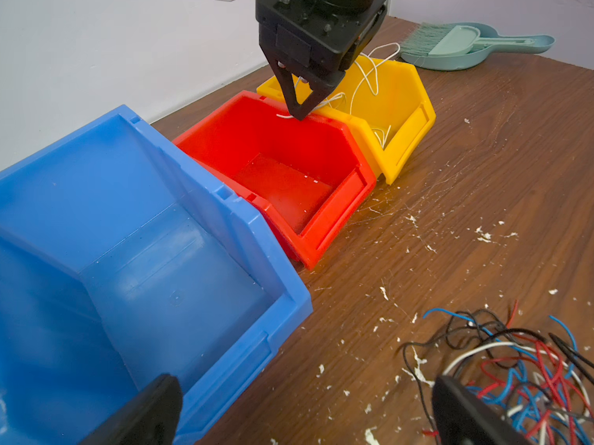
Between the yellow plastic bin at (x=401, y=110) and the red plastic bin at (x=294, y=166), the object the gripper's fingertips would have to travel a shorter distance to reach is the red plastic bin.
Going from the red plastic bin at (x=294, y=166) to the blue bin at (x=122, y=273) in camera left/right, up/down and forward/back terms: 18.2 cm left, 12.0 cm down and 6.1 cm back.
